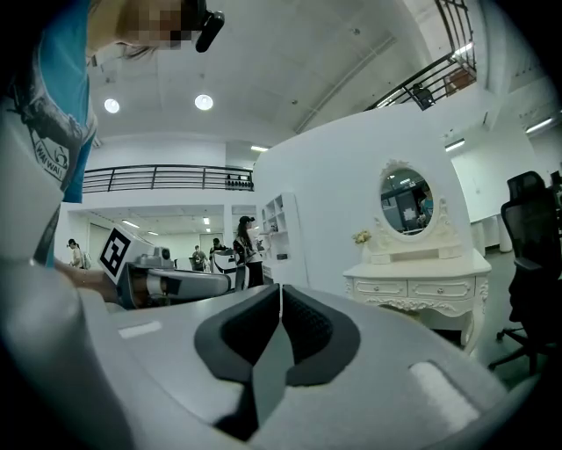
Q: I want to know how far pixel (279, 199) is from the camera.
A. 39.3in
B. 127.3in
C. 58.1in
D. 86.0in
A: D.
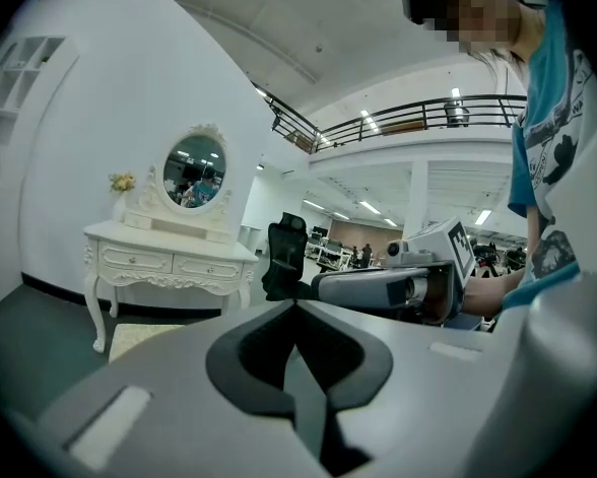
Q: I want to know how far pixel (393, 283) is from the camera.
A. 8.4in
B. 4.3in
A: B.
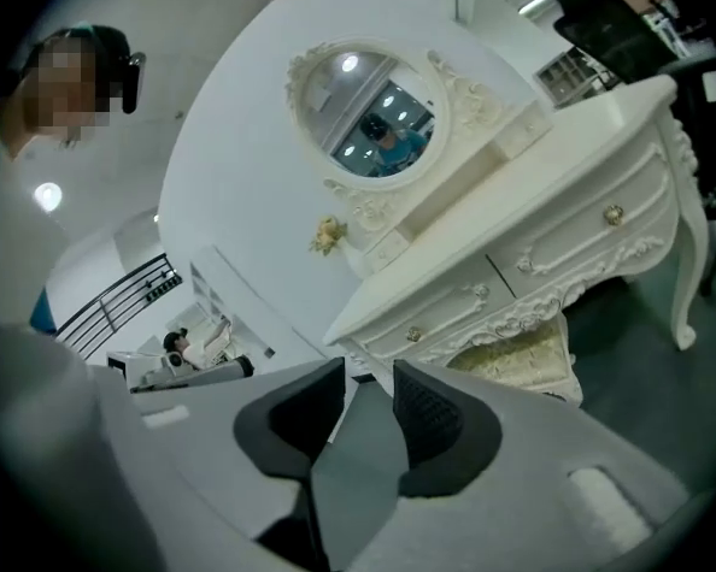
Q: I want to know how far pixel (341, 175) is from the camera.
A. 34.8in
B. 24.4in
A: B.
